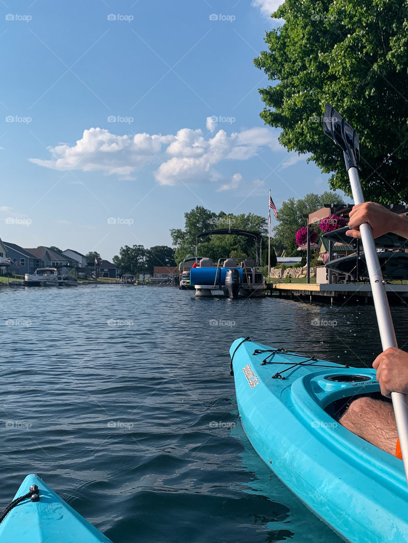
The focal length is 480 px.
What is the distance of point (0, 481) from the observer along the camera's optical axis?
11.8ft

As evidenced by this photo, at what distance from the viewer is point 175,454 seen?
414 cm

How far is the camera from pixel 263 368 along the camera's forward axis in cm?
513

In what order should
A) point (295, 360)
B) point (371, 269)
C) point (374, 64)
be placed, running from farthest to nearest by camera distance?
point (374, 64)
point (295, 360)
point (371, 269)

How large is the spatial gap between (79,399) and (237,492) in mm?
3056

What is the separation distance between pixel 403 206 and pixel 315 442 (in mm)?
14559

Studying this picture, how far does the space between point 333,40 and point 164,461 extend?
50.0 feet

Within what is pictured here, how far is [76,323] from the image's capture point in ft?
47.1

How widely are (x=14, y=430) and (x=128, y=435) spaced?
1.16 meters

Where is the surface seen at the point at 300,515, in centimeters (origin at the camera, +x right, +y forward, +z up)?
(62, 304, -159)

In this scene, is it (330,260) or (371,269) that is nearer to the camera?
(371,269)

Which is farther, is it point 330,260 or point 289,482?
point 330,260

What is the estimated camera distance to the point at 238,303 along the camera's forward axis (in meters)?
22.4

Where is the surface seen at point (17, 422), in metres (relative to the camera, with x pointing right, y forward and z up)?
(-1.95, 5.00, -1.58)

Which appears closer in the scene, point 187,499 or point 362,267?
point 187,499

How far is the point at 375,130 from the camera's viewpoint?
49.0 feet

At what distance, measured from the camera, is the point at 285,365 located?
526 centimetres

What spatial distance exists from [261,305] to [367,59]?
400 inches

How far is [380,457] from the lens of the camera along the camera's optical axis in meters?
2.62

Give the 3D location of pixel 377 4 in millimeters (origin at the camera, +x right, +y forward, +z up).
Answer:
(4811, 13556, 7371)

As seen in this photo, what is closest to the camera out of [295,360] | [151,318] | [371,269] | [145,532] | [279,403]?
[371,269]

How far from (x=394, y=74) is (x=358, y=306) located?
8303 millimetres

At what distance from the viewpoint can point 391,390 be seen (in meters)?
1.85
